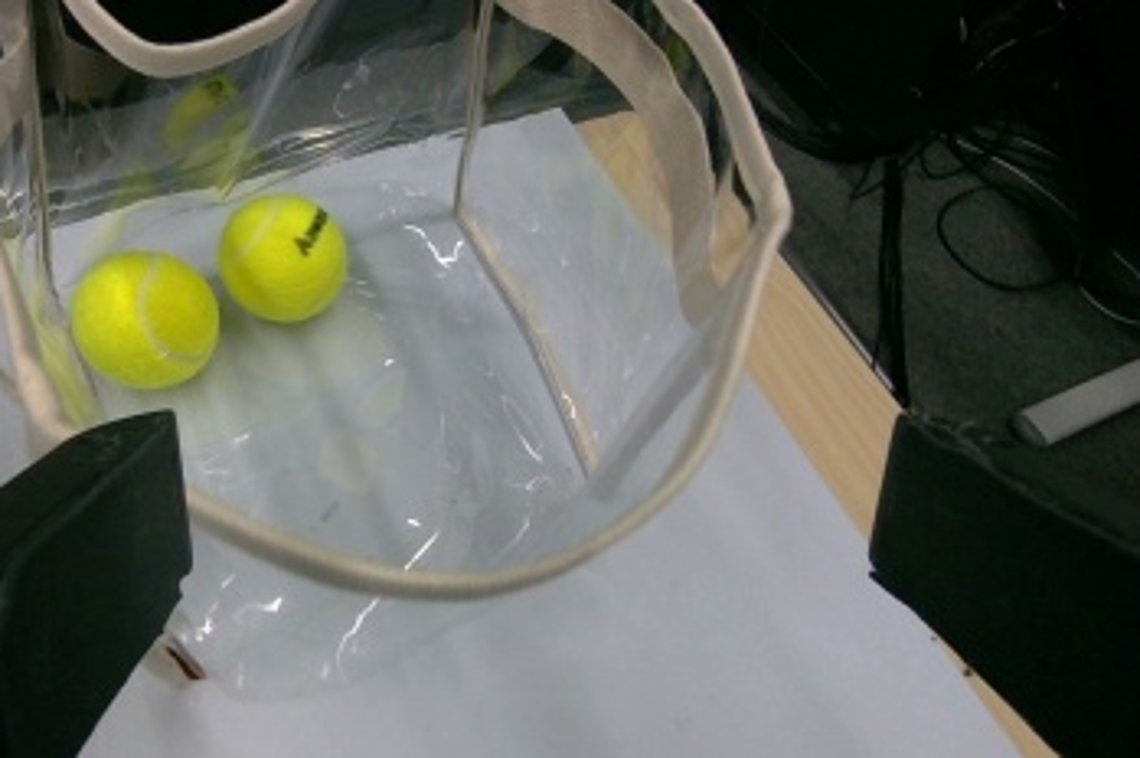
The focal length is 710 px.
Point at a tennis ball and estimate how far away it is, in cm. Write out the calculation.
Pixel: (145, 308)
Edges: (145, 253), (145, 387)
Span in pixels = 387 - 253 = 134 px
Actual span ≈ 6.4 cm
Distance = focal length · actual span / span in pixels = 710 · 6.4 / 134 = 33.9 cm
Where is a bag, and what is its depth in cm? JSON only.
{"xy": [442, 432], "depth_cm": 37.8}
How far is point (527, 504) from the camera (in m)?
0.36
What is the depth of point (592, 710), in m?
0.32
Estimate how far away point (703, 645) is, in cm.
34.1
